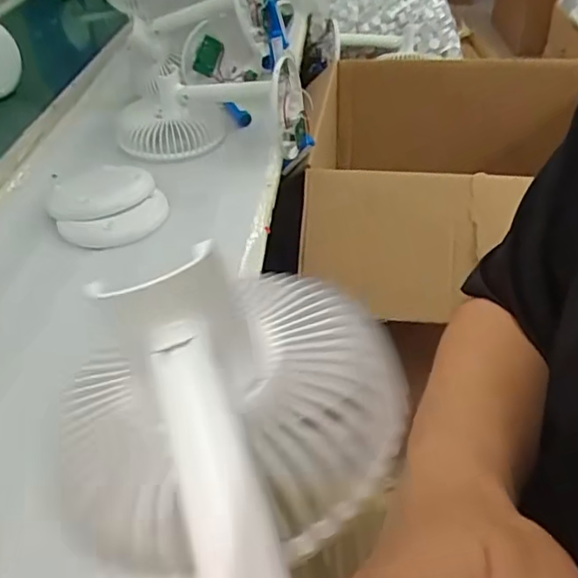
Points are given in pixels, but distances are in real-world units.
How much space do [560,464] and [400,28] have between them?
3.189 feet

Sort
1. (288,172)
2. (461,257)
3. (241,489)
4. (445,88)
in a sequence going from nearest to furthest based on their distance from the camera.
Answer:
(241,489) → (461,257) → (288,172) → (445,88)

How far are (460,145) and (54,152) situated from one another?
2.040 ft

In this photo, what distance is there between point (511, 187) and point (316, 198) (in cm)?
21.7

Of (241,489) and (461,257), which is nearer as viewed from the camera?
(241,489)

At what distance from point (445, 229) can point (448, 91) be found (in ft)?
1.140

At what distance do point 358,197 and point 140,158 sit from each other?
26.0cm

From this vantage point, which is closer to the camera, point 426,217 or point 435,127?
point 426,217

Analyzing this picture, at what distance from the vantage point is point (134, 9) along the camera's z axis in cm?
84.0

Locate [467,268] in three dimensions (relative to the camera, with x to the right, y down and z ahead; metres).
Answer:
(0.199, -0.023, 0.643)

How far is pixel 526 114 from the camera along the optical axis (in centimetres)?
93.7

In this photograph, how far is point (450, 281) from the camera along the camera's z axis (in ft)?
2.117

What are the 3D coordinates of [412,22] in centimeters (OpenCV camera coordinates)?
(21.8, -47.3, 102.0)

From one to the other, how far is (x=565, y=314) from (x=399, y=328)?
372 mm

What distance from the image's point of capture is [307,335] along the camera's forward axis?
0.208 m

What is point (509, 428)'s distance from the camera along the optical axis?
245 millimetres

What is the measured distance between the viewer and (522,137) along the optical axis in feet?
3.146

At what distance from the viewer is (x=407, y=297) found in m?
0.646

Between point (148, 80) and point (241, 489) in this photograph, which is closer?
point (241, 489)

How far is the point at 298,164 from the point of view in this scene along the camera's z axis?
708 mm

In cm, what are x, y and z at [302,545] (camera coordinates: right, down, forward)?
(0.4, 7.6, 17.1)

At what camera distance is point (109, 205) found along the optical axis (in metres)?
0.576

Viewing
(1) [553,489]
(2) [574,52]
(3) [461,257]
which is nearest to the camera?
(1) [553,489]
